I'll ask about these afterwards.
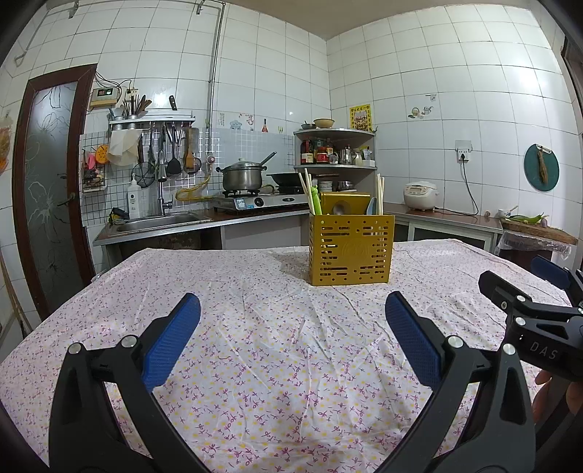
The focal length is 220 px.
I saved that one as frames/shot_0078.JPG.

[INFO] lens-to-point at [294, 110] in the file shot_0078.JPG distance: 1.89 m.
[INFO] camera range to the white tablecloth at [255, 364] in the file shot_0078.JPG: 0.21 m.
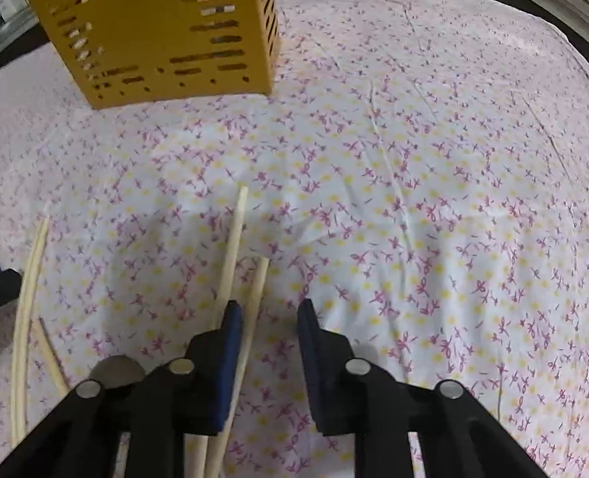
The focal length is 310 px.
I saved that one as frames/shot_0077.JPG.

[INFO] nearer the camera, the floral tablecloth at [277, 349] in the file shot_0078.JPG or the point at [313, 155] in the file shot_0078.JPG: The floral tablecloth at [277, 349] in the file shot_0078.JPG.
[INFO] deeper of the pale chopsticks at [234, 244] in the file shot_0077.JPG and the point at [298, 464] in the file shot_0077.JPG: The pale chopsticks at [234, 244] in the file shot_0077.JPG.
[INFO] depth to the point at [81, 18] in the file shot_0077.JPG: 0.12 m.
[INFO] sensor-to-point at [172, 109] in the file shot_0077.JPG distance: 0.19 m.
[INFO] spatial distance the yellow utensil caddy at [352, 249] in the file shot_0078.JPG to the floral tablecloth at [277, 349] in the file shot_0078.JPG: 0.22 m.
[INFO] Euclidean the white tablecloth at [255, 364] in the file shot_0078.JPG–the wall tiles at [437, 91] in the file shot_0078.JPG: 2.09 m.
